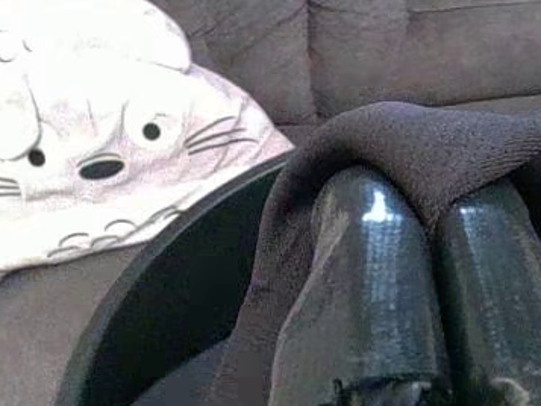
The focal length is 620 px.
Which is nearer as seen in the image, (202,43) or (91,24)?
(91,24)

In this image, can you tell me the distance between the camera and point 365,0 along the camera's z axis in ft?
2.886

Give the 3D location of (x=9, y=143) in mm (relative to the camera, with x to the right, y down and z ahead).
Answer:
(-263, -60, 657)

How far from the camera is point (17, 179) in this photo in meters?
0.669

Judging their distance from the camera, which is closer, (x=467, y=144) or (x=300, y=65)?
(x=467, y=144)

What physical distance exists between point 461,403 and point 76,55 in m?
0.675

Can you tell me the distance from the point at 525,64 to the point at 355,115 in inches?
32.96

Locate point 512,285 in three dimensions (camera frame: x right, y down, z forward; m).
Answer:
(0.024, 0.008, 0.059)

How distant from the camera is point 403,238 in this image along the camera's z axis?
0.216 ft

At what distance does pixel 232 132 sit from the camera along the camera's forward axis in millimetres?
710

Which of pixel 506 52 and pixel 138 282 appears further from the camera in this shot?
pixel 506 52

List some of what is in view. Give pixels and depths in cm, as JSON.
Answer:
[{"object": "black garment", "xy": [487, 147], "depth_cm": 7.8}]

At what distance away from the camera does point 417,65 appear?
87.6 cm

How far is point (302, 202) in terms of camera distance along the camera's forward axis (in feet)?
0.343

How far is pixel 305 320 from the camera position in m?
0.063

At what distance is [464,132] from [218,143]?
63.2 cm

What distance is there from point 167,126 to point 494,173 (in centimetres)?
61.7

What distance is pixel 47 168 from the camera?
66.2 centimetres
